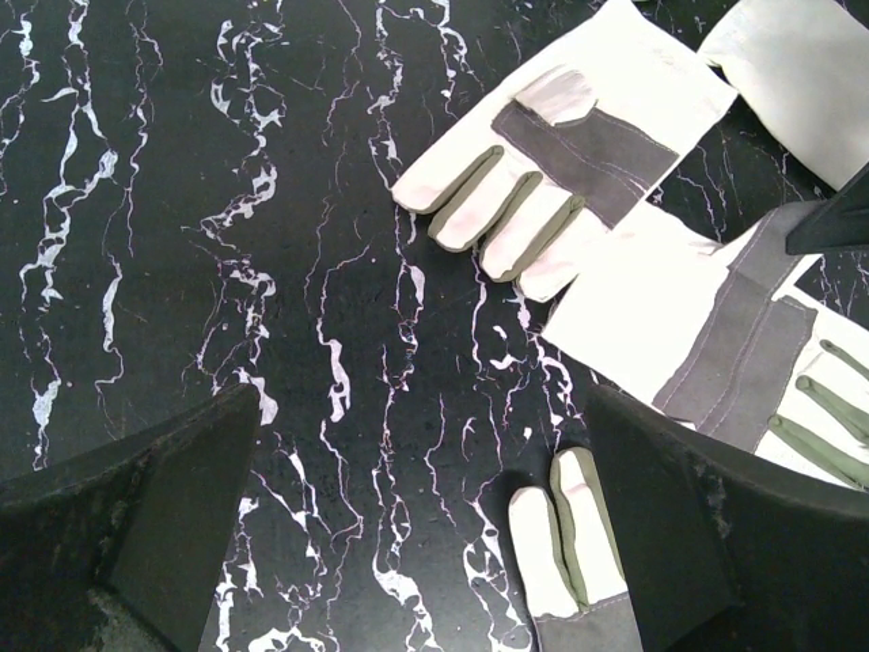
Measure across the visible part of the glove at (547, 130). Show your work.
True size ≈ 13.0 cm
Opposite edges: (499, 84), (629, 208)
Apparent size = √((629 − 499)² + (208 − 84)²) = 180 px
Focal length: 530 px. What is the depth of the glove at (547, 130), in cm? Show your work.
Depth = focal length × true size ÷ apparent size = 530 × 13.0 ÷ 180 = 38.3 cm
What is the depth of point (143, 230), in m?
0.351
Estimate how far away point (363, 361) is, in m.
0.344
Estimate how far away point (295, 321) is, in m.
0.346
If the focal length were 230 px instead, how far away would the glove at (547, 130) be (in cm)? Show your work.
Depth = focal length × true size ÷ apparent size = 230 × 13.0 ÷ 180 = 16.6 cm
